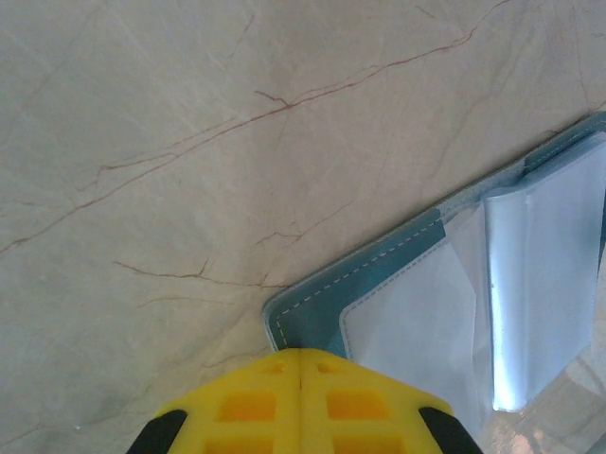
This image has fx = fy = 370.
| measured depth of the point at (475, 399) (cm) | 14.3 |
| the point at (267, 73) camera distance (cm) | 7.3 |
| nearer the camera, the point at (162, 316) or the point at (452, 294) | point at (162, 316) |
